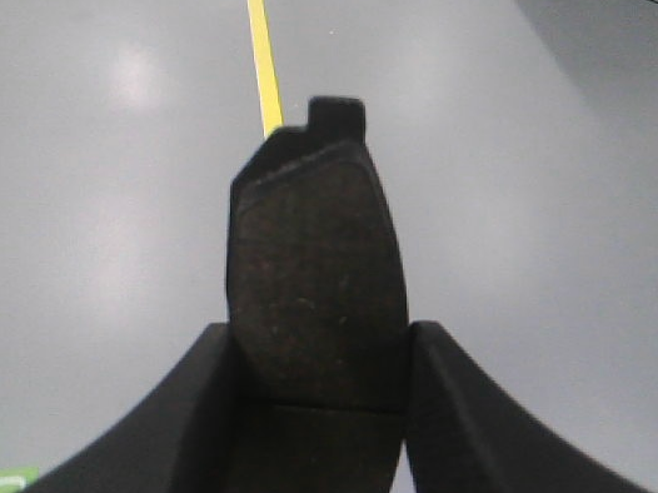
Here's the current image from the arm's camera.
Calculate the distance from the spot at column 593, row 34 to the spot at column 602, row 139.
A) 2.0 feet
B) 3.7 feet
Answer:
A)
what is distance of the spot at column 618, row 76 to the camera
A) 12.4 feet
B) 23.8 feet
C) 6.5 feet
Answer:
C)
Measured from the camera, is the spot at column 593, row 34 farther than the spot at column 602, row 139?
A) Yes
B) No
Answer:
A)
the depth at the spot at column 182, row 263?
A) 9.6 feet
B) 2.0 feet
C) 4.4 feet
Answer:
C)
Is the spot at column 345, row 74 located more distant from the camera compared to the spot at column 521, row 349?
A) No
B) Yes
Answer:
B)
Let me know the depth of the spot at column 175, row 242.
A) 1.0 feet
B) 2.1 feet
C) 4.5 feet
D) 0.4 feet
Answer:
C)
